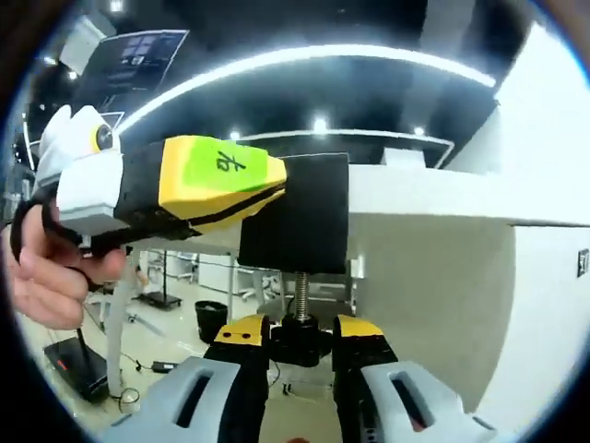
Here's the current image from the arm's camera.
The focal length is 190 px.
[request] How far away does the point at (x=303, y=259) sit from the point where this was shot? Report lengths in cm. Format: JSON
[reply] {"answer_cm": 7.8}
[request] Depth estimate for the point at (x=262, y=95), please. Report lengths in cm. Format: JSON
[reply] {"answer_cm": 242.4}
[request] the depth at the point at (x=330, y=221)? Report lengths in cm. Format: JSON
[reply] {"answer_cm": 7.9}
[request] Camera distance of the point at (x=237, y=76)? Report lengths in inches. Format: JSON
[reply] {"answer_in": 78.8}
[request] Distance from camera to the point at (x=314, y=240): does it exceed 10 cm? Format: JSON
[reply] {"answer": false}
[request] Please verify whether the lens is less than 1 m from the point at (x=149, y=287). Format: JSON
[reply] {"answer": false}
